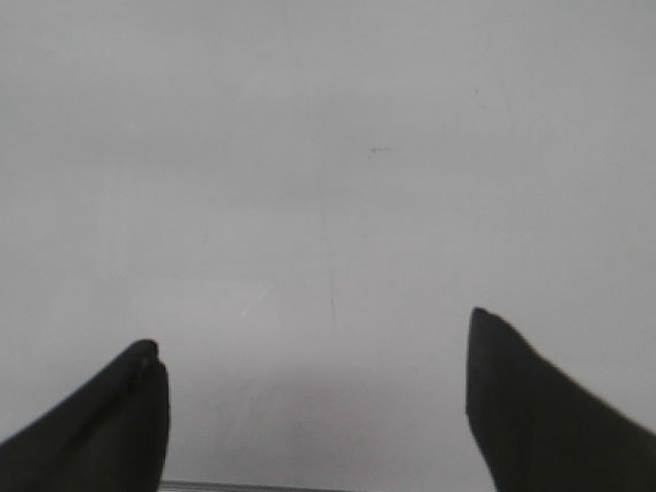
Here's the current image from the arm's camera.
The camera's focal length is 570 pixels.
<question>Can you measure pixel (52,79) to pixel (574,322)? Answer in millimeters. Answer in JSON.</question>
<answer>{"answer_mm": 306}</answer>
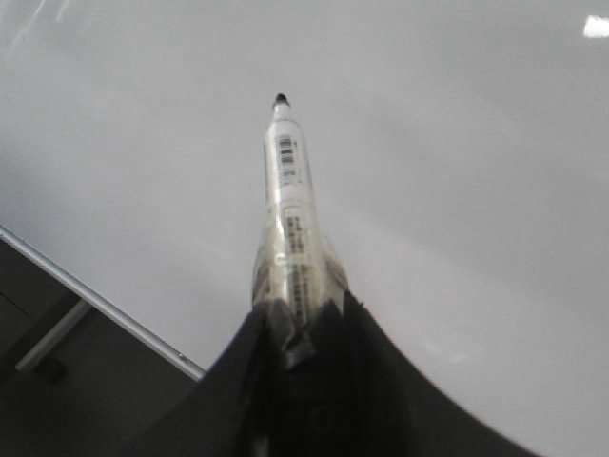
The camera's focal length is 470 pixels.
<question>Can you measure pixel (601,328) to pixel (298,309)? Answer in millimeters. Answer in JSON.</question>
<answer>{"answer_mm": 226}</answer>
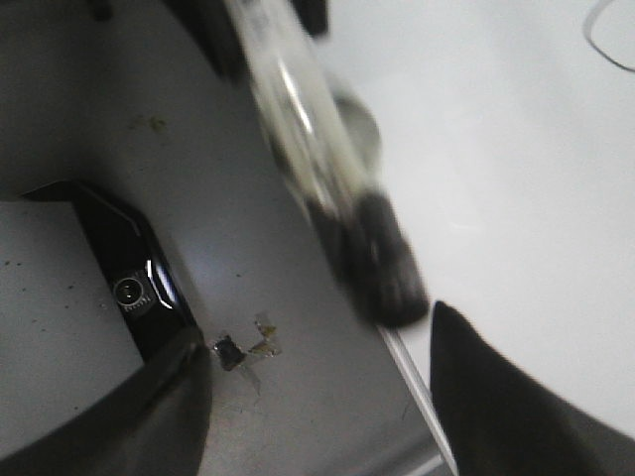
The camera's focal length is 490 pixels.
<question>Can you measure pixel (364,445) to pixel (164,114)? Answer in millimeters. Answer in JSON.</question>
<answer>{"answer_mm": 837}</answer>
